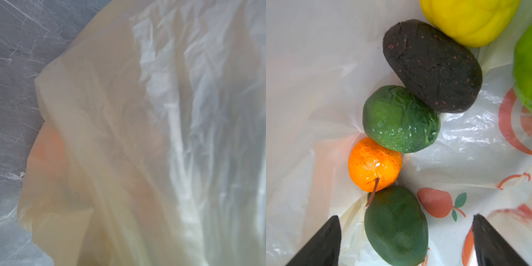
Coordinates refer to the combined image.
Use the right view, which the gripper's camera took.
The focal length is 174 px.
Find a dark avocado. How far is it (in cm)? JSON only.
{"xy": [432, 66], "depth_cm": 12.3}
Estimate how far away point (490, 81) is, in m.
0.158
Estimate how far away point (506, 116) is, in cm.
15.9
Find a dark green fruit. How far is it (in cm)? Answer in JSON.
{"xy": [396, 227], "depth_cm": 17.3}
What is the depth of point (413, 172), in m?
0.211
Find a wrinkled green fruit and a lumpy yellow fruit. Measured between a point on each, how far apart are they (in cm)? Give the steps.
Wrinkled green fruit: pixel (400, 119), depth ≈ 14.7 cm
Lumpy yellow fruit: pixel (472, 4), depth ≈ 10.5 cm
Difference in the image plane ≈ 7.9 cm
Depth difference = 14.7 - 10.5 = 4.2 cm
Total distance = √(difference in the image plane² + depth difference²) = √(7.9² + 4.2²) = 8.9 cm
